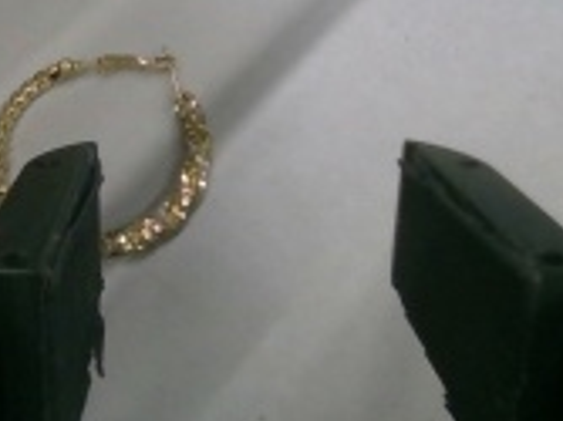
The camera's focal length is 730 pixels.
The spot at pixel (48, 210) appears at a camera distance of 78 millimetres.
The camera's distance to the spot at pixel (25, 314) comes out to 67 millimetres.
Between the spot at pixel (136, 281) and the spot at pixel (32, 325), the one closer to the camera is the spot at pixel (32, 325).
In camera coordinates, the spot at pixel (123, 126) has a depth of 144 millimetres.
